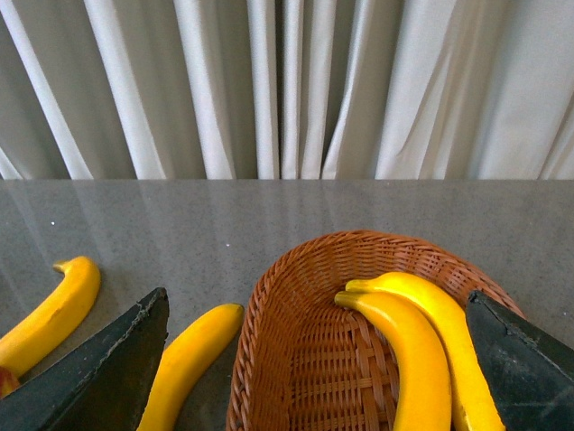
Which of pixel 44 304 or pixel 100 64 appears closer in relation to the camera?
pixel 44 304

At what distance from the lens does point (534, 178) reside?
0.645 meters

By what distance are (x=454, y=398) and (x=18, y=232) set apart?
607 mm

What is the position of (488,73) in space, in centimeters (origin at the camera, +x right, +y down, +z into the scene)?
(32.1, -22.6, 56.8)

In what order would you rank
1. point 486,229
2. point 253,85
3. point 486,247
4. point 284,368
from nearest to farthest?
point 284,368
point 486,247
point 486,229
point 253,85

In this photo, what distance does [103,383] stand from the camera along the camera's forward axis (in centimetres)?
6.9

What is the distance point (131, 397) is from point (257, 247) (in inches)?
16.68

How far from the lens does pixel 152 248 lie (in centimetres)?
50.2

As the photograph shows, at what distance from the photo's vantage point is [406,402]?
256 mm

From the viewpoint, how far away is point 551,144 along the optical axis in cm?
59.8

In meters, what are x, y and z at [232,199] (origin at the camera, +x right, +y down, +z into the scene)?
(-0.093, -0.028, 0.617)

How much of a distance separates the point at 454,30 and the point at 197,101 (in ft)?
1.318

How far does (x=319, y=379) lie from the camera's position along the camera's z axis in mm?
314

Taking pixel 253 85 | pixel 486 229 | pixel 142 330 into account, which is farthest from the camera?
pixel 253 85

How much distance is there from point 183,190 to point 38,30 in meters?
0.323

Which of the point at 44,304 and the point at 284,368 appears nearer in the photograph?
the point at 284,368

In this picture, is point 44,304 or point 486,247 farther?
point 486,247

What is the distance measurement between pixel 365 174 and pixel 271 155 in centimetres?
18.2

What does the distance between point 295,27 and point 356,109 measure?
16.4 centimetres

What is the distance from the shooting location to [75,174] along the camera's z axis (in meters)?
0.697

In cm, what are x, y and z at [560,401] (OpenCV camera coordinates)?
(5.3, 3.6, 6.9)

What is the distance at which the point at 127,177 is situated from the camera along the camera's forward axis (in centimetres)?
73.2

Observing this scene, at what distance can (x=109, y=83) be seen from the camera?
59.2 centimetres
